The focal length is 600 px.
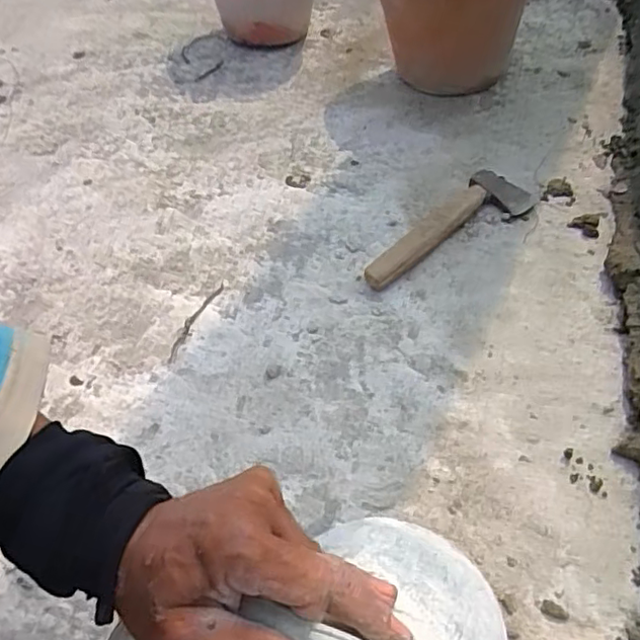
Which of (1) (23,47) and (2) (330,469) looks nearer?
(2) (330,469)

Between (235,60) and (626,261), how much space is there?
0.780m

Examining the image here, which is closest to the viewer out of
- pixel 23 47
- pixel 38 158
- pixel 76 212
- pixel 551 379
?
pixel 551 379

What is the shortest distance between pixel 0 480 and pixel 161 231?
0.571 m

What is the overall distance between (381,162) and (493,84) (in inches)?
11.04

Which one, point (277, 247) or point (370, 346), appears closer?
point (370, 346)

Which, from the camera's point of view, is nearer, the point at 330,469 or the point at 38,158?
the point at 330,469

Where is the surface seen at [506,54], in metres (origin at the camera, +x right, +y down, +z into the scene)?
(0.313, -0.444, 0.996)

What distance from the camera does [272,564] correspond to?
26.4 centimetres

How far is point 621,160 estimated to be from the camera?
85.8 centimetres

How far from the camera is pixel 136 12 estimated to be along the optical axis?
1.265 metres

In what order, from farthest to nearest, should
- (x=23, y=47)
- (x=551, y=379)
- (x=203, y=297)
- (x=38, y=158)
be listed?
(x=23, y=47), (x=38, y=158), (x=203, y=297), (x=551, y=379)

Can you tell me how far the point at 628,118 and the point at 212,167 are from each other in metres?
0.648

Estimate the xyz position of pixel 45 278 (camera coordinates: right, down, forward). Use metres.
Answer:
(-0.348, -0.052, 0.786)

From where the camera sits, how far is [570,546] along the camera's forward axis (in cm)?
51.7

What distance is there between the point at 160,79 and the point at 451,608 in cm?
102.2

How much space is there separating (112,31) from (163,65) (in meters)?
0.183

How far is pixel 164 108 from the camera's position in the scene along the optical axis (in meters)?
1.032

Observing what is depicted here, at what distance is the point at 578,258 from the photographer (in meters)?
0.746

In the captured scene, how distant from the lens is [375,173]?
34.97 inches

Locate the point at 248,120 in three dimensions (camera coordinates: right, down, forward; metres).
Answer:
(-0.116, -0.328, 0.999)

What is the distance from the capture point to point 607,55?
1.076 m

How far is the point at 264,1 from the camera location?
1.092 meters
